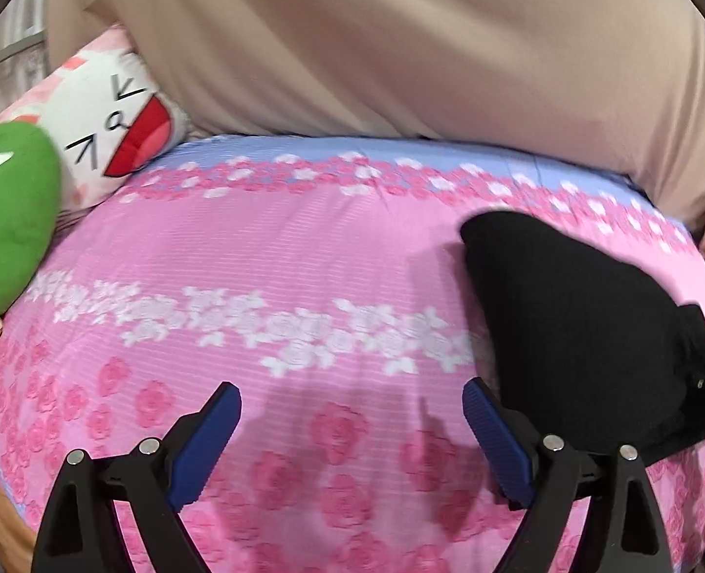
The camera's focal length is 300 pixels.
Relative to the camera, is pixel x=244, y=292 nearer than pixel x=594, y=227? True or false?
true
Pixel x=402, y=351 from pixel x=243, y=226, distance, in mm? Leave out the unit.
225
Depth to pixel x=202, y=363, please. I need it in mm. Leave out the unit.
200
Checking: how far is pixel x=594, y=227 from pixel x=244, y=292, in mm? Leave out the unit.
466
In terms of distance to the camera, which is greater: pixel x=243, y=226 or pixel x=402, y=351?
pixel x=243, y=226
